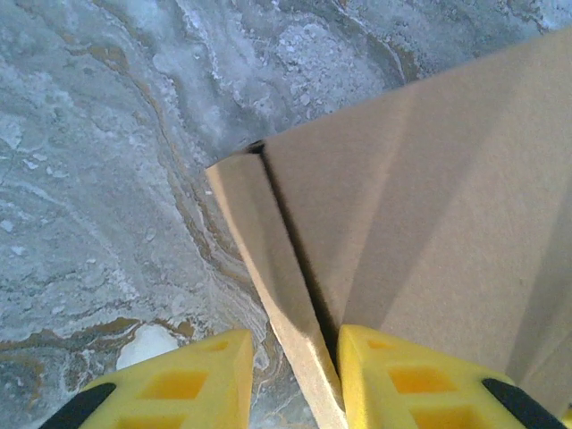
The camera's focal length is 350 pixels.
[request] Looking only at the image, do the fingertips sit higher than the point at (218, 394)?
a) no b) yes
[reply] b
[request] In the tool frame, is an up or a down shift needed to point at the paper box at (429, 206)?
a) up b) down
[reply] a
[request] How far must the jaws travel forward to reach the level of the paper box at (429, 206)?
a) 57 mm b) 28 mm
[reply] b
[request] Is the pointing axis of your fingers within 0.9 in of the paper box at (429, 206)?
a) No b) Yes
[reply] a
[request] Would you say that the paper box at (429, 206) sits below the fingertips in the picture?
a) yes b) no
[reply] b
